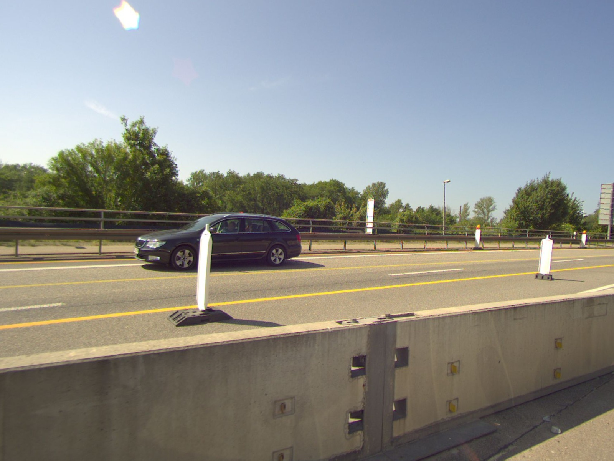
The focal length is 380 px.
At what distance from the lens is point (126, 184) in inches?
663

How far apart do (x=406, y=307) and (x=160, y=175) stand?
13558 millimetres

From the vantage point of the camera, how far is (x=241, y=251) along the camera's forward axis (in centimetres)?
1056

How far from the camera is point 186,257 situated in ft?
33.1

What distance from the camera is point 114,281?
25.9ft

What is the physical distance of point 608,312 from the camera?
4.21 meters

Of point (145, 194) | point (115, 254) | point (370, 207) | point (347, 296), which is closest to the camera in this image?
point (347, 296)

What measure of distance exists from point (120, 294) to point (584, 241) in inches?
1603

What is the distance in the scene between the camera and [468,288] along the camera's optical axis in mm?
8907

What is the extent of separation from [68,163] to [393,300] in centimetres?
1421

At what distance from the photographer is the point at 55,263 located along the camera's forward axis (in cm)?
986

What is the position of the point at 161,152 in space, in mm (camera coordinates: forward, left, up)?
(18037, 6873, 3532)

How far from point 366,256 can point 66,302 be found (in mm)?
10969

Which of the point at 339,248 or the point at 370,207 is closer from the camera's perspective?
the point at 339,248

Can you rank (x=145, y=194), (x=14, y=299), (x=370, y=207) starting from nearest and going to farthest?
(x=14, y=299)
(x=145, y=194)
(x=370, y=207)

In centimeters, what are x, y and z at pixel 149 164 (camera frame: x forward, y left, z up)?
(1703, 702, 283)

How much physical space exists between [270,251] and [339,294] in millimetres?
3995

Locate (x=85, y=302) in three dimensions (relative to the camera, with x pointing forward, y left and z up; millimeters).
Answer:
(6084, 3528, -1110)

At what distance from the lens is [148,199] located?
17.0 meters

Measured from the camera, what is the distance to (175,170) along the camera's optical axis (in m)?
18.5

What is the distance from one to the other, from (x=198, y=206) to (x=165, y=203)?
5.21ft

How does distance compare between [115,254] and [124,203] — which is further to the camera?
[124,203]
